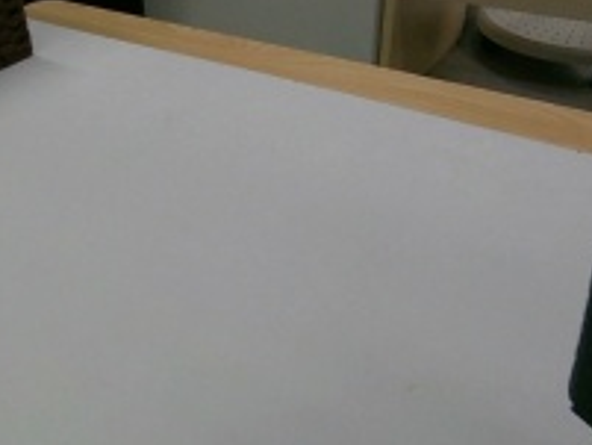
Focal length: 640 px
The point at (184, 1) and the point at (298, 358): which one is nearer to the camera?
point at (298, 358)
how far is the point at (275, 27) from the point at (75, 66) in real life
Give it in inches. Digits only.
48.5
Estimate the true distance between the point at (260, 172) and the point at (331, 222). Give it in inches. Digits only.
2.6
What is the true 3D distance from the point at (298, 358) to the point at (184, 1)? Give it in inches. Digits only.
66.1
How far into the scene is the point at (331, 222), counting from the camera? Give it in inches. Digits only.
14.0
